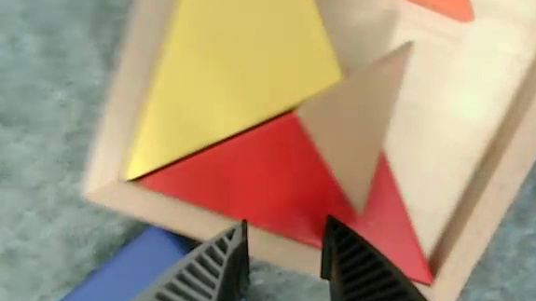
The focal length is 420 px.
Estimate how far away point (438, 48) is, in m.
0.113
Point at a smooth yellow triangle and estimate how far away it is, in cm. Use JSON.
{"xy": [243, 57], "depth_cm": 10.6}
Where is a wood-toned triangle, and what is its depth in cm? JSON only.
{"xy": [359, 121], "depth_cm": 10.9}
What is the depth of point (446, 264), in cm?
12.7
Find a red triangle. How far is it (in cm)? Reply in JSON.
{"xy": [271, 178], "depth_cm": 11.6}
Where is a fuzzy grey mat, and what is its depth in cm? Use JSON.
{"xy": [56, 65], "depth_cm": 11.3}
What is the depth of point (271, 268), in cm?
13.2
